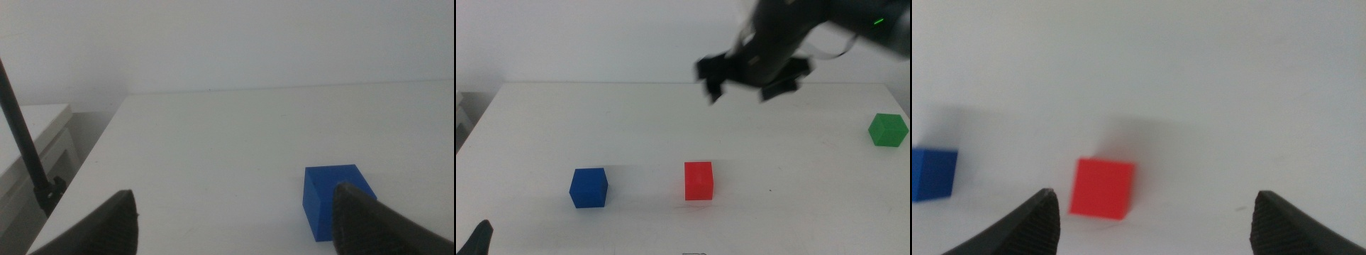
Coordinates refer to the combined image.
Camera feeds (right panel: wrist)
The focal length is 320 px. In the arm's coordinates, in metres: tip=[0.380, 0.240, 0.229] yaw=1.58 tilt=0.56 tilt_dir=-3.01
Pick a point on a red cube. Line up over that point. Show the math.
Red cube: at (1101, 188)
Spot straight below the gripper: (1161, 202)
Offset right in the picture ≈ -0.047 m
Offset up in the picture ≈ 0.013 m
Picture right, in the arm's axes = (cos(yaw), sin(yaw)) = (cos(1.58), sin(1.58)) = (-0.009, 1.000)
Picture up, in the arm's axes = (-sin(yaw), cos(yaw)) = (-1.000, -0.009)
Move = offset right * picture right + offset up * picture up = -0.047 * (-0.009, 1.000) + 0.013 * (-1.000, -0.009) = (-0.013, -0.047) m
Target = tip + move = (0.380, 0.240) + (-0.013, -0.047) = (0.367, 0.193) m
Distance to move = sqrt((-0.013)^2 + (-0.047)^2) = 0.049 m
Lined up before moving (within 0.02 m)? 0.049 >= 0.02, so no
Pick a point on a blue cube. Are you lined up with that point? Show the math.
Blue cube: at (934, 173)
Spot straight below the gripper: (1161, 202)
Offset right in the picture ≈ -0.221 m
Offset up in the picture ≈ 0.028 m
Picture right, in the arm's axes = (cos(yaw), sin(yaw)) = (cos(1.58), sin(1.58)) = (-0.009, 1.000)
Picture up, in the arm's axes = (-sin(yaw), cos(yaw)) = (-1.000, -0.009)
Move = offset right * picture right + offset up * picture up = -0.221 * (-0.009, 1.000) + 0.028 * (-1.000, -0.009) = (-0.026, -0.221) m
Target = tip + move = (0.380, 0.240) + (-0.026, -0.221) = (0.354, 0.019) m
Distance to move = sqrt((-0.026)^2 + (-0.221)^2) = 0.223 m
Lined up (within 0.02 m)? 0.223 >= 0.02, so no
